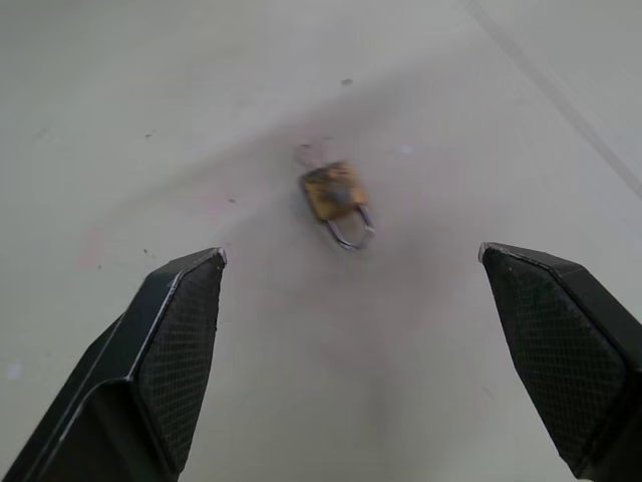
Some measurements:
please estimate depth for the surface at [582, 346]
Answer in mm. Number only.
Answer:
65
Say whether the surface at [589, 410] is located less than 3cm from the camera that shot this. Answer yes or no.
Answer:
No
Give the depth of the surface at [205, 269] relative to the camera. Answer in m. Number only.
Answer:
0.086
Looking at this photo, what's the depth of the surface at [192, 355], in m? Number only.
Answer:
0.076
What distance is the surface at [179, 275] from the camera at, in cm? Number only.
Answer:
7.4
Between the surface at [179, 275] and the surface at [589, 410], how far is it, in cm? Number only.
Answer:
7.4
